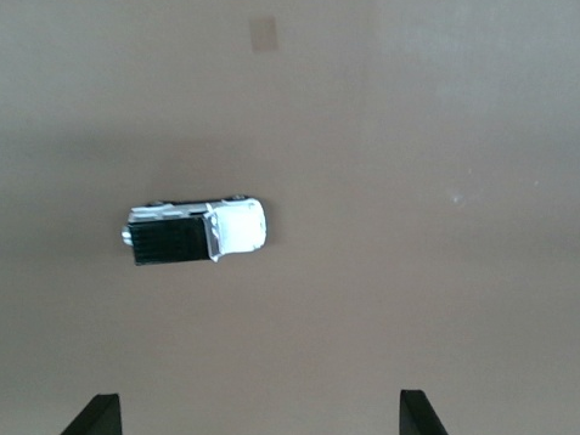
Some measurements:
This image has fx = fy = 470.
I want to know how far pixel (451, 402) is from the camera. Give it in cm.
=> 54.7 centimeters
Determine whether pixel (551, 291) is located at a distance greater than 90 centimeters from the camera. Write 1 for yes and 0 for no.
=> 0
distance from pixel (551, 291) to pixel (451, 402) (cm)?
=> 17.2 centimeters
Check: pixel (277, 173) nearer than 100 centimeters to camera? Write 1 for yes and 0 for no.
=> 1
